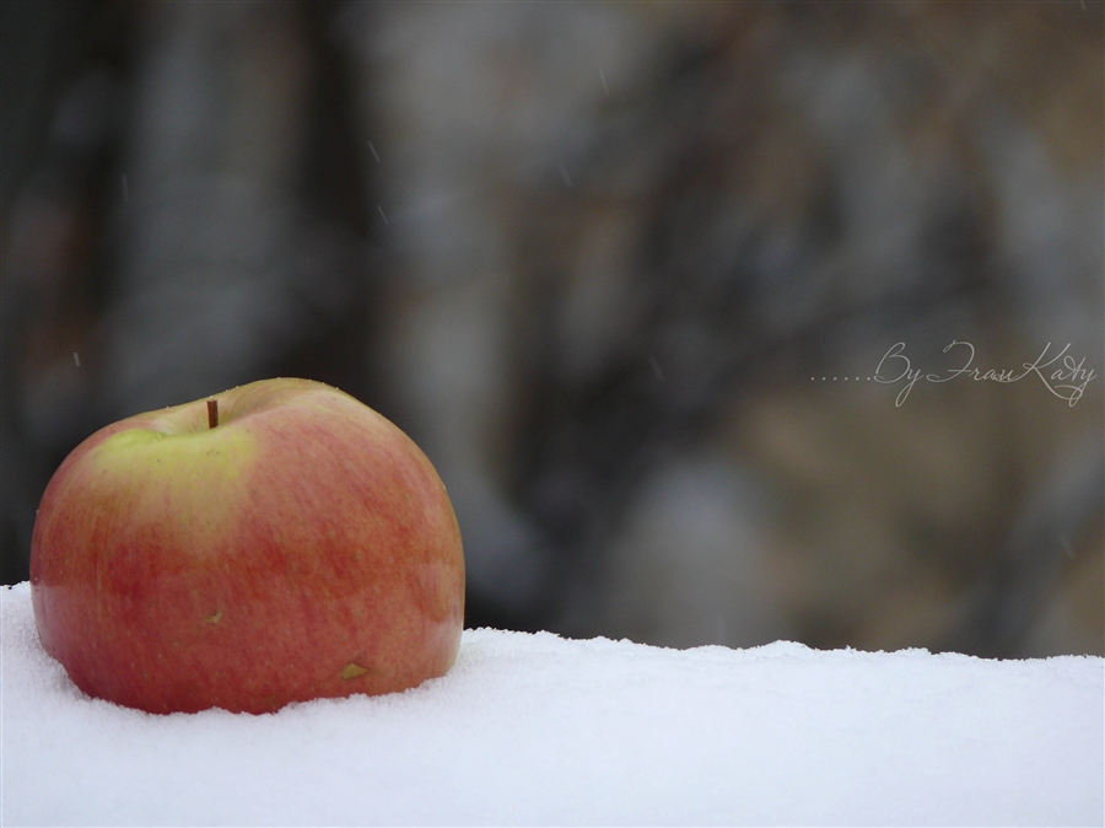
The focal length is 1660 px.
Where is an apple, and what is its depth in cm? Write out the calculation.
Position in the image: (248, 555)
Edge pixels: (31, 566), (458, 544)
Size in the image = sqrt((458 - 31)**2 + (566 - 544)**2) = 428 px
Actual size ~ 7.7 cm
Distance = focal length * actual size / size in the image = 1660 * 7.7 / 428 = 29.9 cm
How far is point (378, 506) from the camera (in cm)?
30.5
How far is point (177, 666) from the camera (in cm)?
29.2
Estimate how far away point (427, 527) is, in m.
0.312
